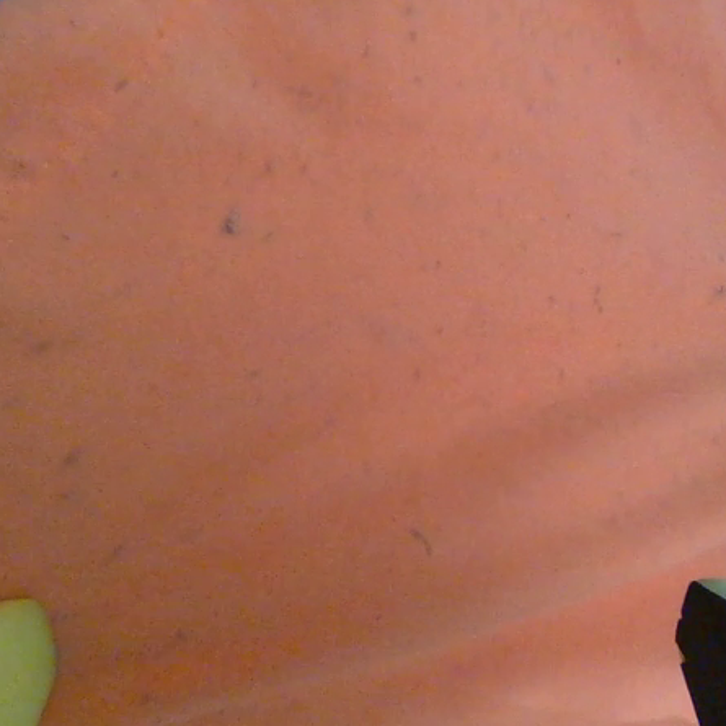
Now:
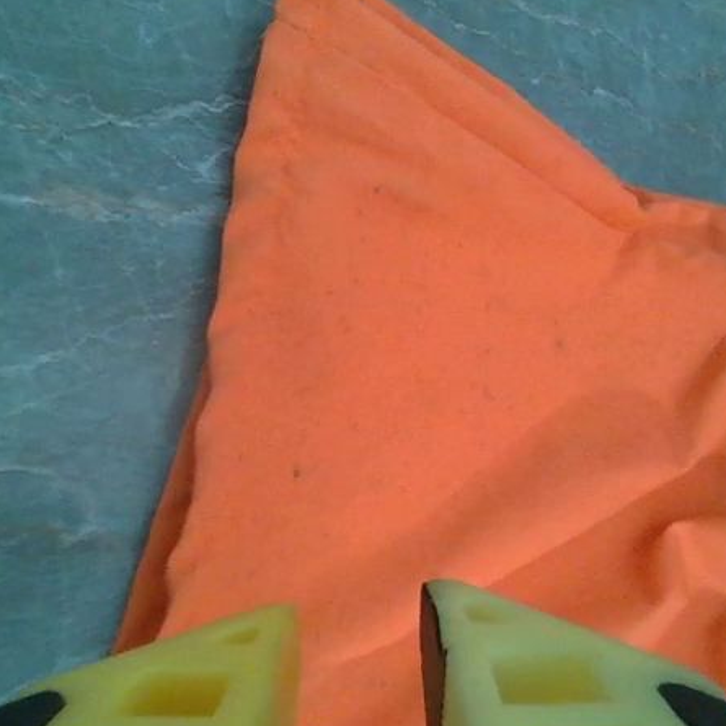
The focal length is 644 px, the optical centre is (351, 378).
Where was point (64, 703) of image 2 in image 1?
on the gripper
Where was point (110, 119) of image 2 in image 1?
out of view
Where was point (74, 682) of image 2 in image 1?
on the gripper
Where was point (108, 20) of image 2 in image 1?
out of view
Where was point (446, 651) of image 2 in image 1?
on the gripper
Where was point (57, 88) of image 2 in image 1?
out of view
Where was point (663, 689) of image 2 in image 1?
on the gripper
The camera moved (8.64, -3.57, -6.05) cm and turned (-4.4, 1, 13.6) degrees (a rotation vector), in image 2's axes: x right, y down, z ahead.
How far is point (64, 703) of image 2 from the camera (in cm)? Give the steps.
In image 1: it moves with the camera, so can't triangulate
Estimated depth ≈ 6.2 cm
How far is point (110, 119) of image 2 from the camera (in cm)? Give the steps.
In image 1: out of view, so can't triangulate
Estimated depth ≈ 21.0 cm
